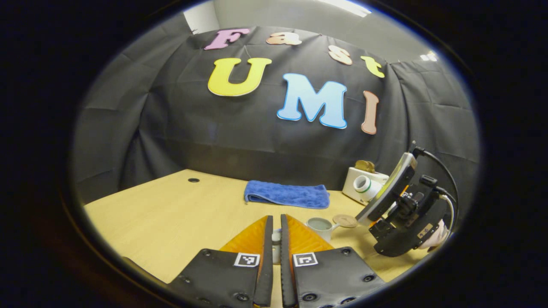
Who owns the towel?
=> Can't tell from the photo.
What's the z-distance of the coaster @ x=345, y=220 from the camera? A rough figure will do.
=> about 388 millimeters
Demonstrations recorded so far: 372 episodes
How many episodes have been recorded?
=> 372 episodes have been recorded so far.
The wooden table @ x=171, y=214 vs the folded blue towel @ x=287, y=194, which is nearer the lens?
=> the wooden table
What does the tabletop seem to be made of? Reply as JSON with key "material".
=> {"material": "wood"}
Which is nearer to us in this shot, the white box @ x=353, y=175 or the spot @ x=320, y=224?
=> the spot @ x=320, y=224
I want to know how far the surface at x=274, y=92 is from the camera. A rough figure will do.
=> about 684 millimeters
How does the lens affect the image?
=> It gives a curved fisheye view with dark corners around the edge.
